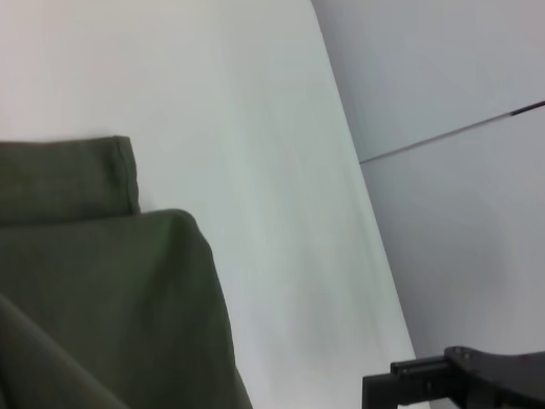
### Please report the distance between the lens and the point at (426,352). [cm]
70.9 cm

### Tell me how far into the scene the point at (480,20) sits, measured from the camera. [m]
0.659 m

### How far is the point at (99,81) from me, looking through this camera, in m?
0.304 m

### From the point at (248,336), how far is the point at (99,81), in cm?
16.1 cm

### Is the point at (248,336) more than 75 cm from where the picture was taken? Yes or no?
no

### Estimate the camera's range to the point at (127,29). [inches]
13.4 in

